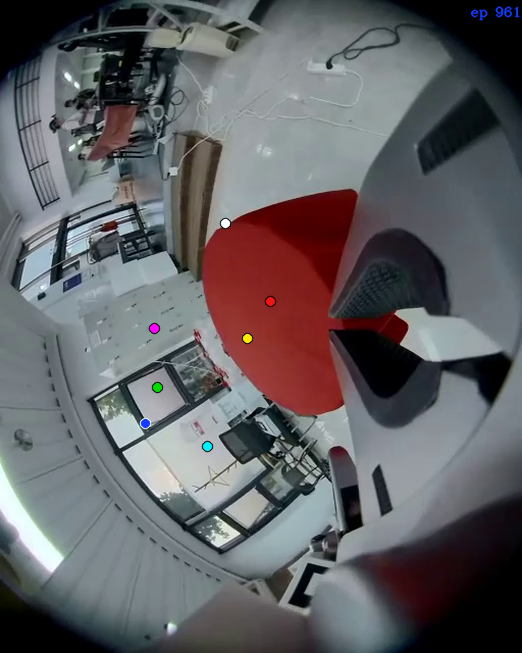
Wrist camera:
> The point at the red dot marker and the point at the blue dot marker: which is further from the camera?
the point at the blue dot marker
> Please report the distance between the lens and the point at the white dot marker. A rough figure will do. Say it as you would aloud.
four feet
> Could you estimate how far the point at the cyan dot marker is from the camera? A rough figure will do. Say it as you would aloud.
six feet
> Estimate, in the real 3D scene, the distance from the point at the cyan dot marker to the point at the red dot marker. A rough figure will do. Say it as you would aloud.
nine feet
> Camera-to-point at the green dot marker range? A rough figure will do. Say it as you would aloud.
seven feet
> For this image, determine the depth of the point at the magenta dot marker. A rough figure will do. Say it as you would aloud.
six feet
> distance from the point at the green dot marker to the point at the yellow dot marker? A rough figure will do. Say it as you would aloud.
eight feet
